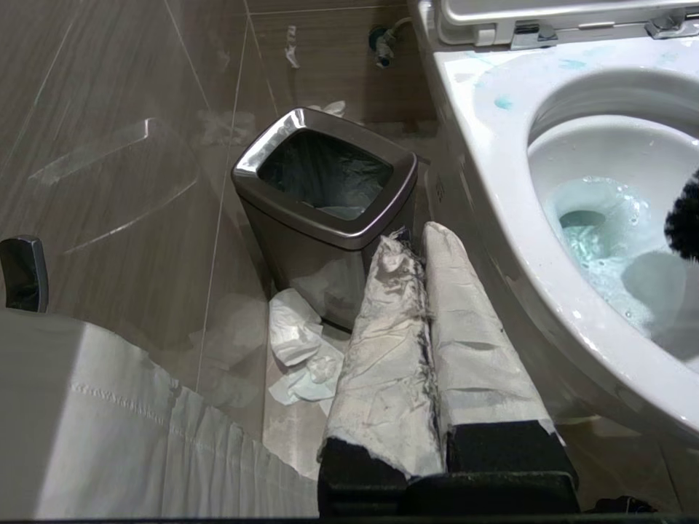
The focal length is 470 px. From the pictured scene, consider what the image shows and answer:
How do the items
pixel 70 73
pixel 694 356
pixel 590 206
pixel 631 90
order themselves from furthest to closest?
pixel 590 206, pixel 631 90, pixel 694 356, pixel 70 73

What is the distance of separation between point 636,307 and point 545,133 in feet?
0.78

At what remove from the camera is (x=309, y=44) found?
0.96 metres

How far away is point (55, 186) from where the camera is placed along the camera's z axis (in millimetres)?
322

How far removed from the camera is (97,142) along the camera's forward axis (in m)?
0.38

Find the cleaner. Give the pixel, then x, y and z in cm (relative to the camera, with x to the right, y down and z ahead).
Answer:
(594, 239), at (34.6, -3.1, 65.3)

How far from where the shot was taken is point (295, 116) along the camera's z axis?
708 millimetres

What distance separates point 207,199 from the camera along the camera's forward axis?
1.999 ft

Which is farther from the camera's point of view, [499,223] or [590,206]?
[590,206]

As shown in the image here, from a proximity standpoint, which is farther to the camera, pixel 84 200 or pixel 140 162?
pixel 140 162

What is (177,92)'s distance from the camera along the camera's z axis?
1.762ft

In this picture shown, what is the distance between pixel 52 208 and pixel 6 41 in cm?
10.0

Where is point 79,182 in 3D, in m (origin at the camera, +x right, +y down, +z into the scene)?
(-0.193, -0.057, 0.348)

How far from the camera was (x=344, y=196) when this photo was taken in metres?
0.78

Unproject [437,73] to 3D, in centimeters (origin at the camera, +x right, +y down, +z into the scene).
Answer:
(10.4, -22.3, 55.8)

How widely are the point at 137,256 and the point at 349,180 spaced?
1.285ft

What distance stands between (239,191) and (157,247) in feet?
0.69

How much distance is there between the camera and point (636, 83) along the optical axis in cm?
54.6

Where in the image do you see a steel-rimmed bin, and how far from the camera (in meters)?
(327, 190), 0.781 meters
